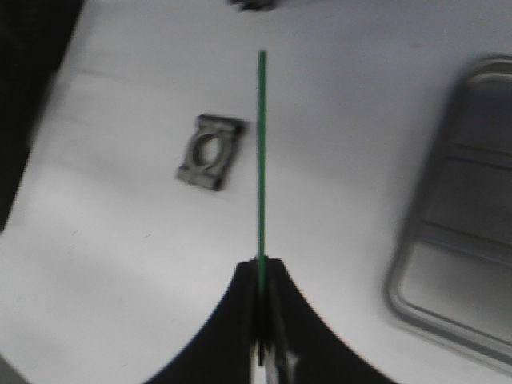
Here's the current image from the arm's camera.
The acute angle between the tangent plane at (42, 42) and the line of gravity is 22°.
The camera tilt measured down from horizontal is 59°.
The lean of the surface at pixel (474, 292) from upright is 88°.
